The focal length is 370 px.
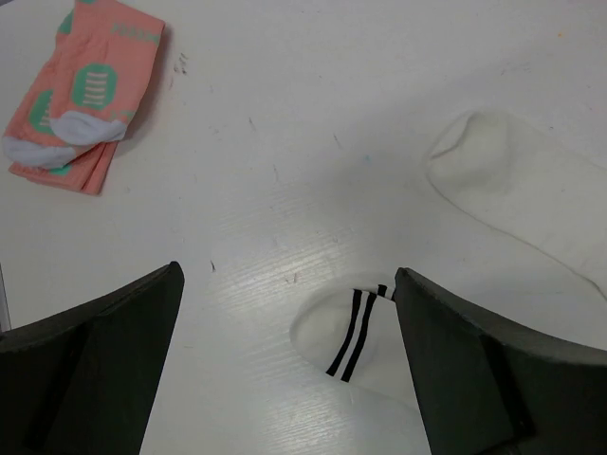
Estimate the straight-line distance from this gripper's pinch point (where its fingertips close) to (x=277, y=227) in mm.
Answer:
198

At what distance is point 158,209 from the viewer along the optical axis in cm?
36.7

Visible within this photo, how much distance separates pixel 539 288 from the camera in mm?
303

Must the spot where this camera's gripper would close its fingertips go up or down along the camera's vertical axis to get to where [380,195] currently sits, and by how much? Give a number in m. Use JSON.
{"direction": "up", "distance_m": 0.049}

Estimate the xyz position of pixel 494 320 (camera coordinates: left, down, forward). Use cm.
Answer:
(-4.8, 2.3, 9.2)

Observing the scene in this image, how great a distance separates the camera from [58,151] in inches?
13.96

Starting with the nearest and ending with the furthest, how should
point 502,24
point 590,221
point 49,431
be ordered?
point 49,431 < point 590,221 < point 502,24

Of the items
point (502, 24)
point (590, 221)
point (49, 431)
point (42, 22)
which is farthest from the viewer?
point (42, 22)

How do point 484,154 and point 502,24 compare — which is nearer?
point 484,154

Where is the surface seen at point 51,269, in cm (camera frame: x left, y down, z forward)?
(25.6, 4.1, 37.5)

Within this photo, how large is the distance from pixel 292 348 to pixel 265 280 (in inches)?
2.56

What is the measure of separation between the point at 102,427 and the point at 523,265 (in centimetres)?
32.0

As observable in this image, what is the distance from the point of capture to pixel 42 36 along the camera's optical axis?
1.398 ft

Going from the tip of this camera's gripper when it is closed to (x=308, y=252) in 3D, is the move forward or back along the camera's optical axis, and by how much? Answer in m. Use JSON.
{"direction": "forward", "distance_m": 0.188}

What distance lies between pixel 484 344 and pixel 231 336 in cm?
28.7

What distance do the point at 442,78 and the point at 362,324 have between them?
0.238m

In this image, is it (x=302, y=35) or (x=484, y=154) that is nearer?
(x=484, y=154)

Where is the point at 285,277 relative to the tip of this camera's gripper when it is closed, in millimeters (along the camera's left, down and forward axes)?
(10, 25, 188)

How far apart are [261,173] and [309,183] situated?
48mm

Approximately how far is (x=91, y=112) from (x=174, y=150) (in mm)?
88

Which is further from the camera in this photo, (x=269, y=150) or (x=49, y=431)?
(x=269, y=150)

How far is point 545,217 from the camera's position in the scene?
12.25 inches

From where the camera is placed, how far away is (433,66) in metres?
0.348

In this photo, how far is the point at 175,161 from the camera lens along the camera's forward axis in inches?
14.68

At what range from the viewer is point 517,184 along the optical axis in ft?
1.047

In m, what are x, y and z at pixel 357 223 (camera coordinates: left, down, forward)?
(-0.050, -0.006, 0.335)

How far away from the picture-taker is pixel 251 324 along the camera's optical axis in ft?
1.097
